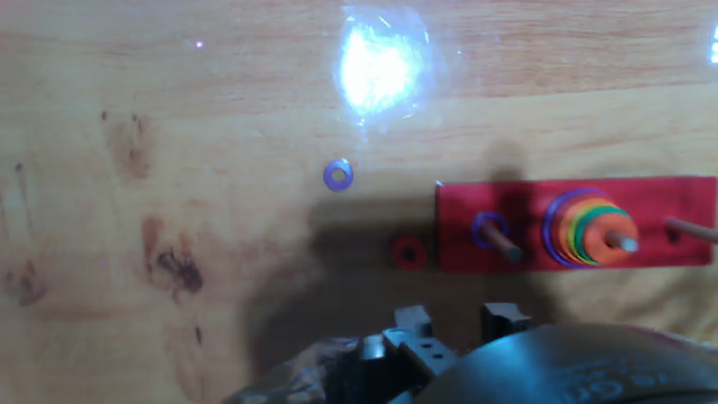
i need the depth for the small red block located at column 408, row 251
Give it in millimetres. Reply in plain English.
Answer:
The distance between the lens and the small red block located at column 408, row 251 is 339 mm.
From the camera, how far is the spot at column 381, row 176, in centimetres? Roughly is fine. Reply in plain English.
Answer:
From where the picture was taken, the spot at column 381, row 176 is about 33 cm away.
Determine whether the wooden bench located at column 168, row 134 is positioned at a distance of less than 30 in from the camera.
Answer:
yes
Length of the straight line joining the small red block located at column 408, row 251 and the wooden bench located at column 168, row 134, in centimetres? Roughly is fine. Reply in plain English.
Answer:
As the crow flies, the small red block located at column 408, row 251 to the wooden bench located at column 168, row 134 is 17 cm.
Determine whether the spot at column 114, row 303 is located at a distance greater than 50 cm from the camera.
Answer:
no
